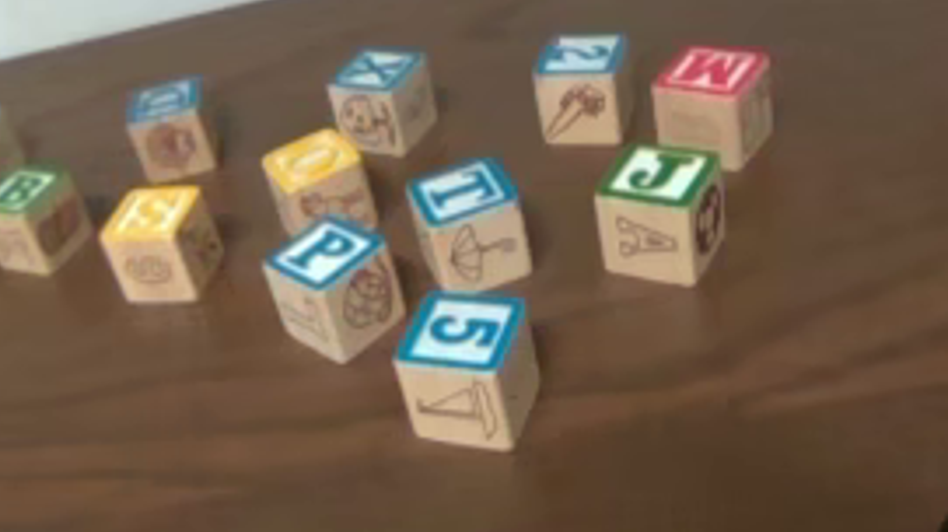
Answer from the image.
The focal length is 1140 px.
Query: depth of the block seen at 463,351
Answer in cm. Format: JSON
Result: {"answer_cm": 30.3}
Query: Compared to 5 cm, is the block seen at 463,351 wider? Format: JSON
Result: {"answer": false}
